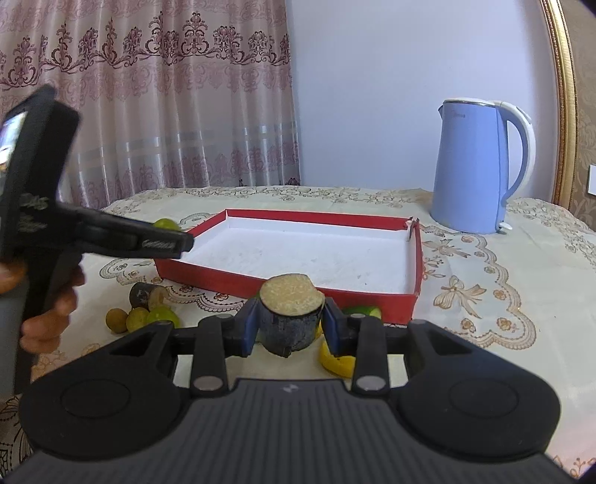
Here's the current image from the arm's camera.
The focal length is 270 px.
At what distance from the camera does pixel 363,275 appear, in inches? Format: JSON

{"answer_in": 12.4}

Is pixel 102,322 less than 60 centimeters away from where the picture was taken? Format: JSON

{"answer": true}

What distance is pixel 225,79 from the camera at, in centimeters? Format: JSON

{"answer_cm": 106.9}

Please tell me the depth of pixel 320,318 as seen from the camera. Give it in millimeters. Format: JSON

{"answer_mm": 128}

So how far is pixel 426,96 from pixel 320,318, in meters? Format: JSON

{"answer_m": 1.147}

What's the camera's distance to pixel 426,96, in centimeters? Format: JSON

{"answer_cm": 93.3}

